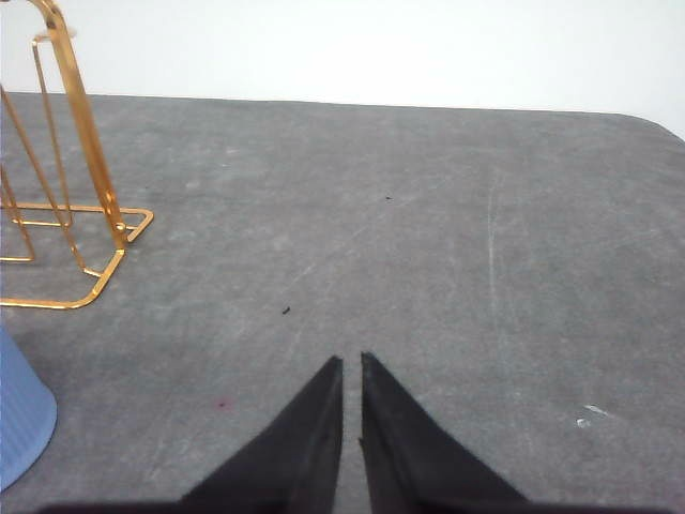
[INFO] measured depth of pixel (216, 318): 12.0 in.
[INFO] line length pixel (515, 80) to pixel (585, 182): 9.1 in.
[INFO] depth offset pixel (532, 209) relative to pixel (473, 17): -7.0 in.
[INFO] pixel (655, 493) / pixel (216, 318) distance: 9.7 in.
